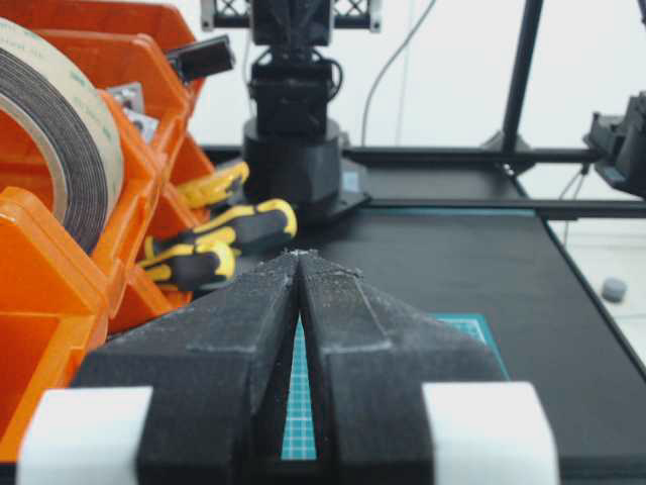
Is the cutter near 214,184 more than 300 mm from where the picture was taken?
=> Yes.
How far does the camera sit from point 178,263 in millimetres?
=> 367
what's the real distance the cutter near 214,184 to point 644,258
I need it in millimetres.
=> 1831
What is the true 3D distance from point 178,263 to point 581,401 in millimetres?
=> 351
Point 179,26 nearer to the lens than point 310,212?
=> Yes.
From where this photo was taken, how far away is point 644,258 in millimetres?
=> 1939
